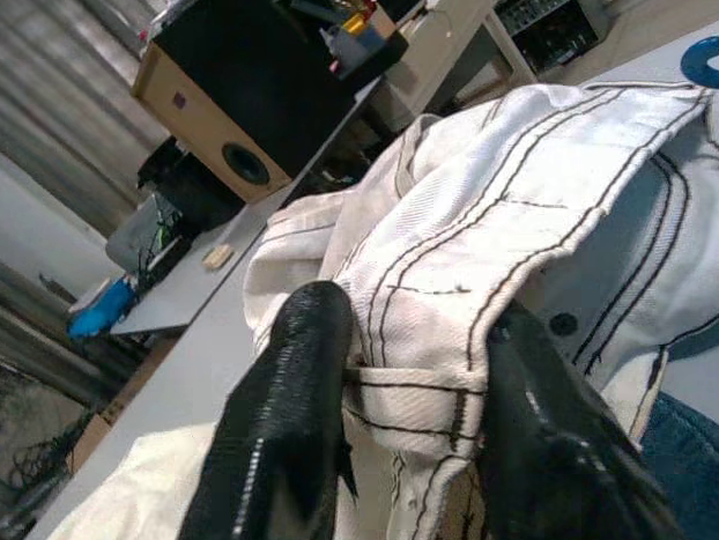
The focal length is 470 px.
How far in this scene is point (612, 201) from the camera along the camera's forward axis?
4.22 inches

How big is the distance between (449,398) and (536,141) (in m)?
0.099

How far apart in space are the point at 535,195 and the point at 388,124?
103.7 centimetres

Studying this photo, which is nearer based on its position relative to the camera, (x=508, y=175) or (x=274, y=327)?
(x=274, y=327)

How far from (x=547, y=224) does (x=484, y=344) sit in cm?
4.5

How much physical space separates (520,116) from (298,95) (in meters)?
0.856

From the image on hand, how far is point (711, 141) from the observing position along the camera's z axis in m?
0.153

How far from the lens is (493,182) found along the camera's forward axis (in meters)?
0.129

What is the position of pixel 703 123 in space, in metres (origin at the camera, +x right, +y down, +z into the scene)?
(0.107, -0.046, 0.145)

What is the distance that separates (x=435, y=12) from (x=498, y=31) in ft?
0.951

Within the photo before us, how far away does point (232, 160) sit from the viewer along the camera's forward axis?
3.179ft

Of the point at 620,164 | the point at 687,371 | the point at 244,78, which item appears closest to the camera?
the point at 620,164

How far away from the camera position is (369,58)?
3.367 feet

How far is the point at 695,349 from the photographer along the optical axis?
0.160 m

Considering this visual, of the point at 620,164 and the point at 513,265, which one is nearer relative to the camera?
the point at 513,265

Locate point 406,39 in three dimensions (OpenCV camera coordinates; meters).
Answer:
(0.107, -0.529, 1.079)

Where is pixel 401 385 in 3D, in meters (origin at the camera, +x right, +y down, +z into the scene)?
(0.007, 0.019, 0.076)

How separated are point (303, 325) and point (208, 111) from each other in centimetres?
91.0

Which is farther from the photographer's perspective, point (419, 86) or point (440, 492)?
point (419, 86)

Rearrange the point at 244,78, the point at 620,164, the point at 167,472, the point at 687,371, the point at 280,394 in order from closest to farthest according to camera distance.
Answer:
the point at 280,394 < the point at 620,164 < the point at 687,371 < the point at 167,472 < the point at 244,78

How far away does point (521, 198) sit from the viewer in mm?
119

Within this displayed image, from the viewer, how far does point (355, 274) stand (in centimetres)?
10.7

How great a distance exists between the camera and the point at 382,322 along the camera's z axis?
89mm
